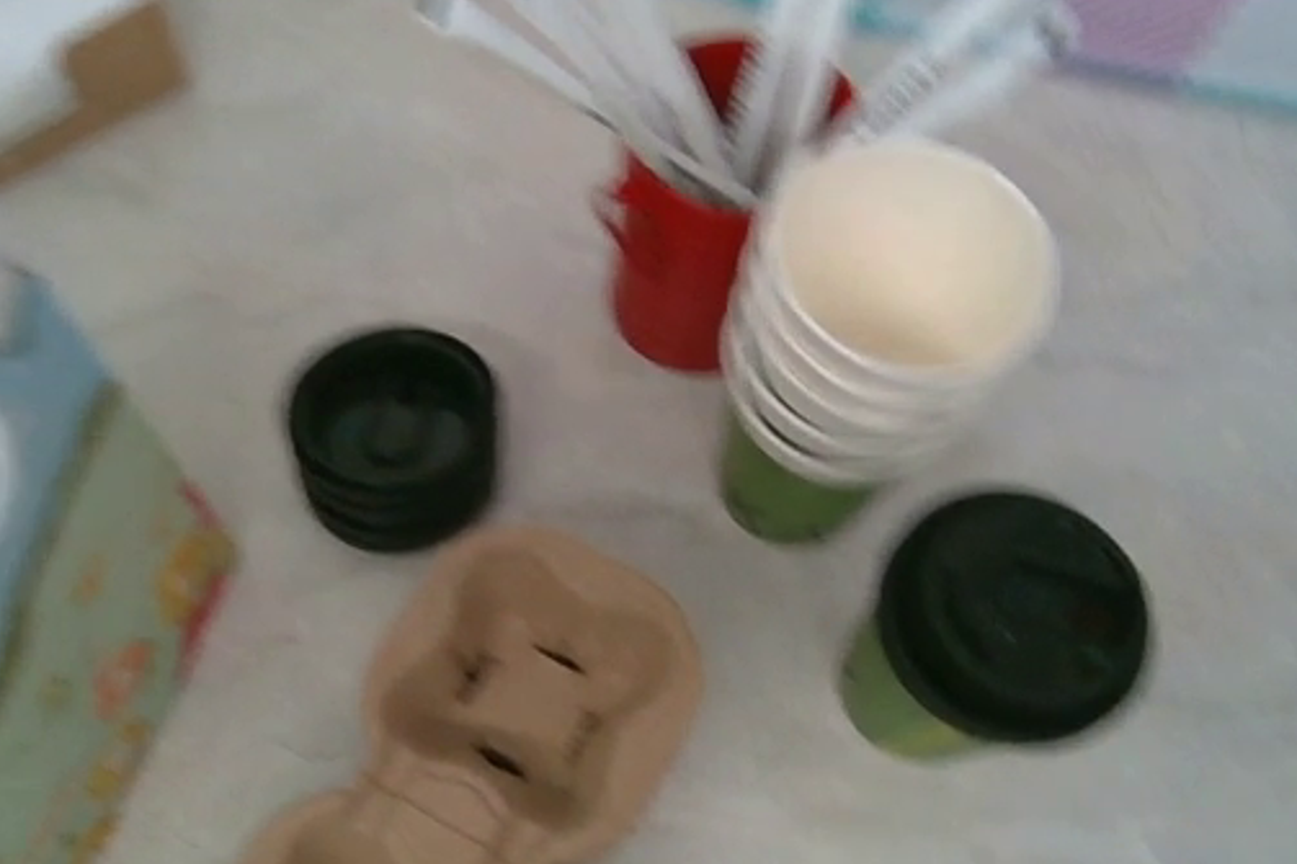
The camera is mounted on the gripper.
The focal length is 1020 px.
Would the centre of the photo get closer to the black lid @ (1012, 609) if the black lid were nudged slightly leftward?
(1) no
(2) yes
2
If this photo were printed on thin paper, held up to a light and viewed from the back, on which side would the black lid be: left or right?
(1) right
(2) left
2
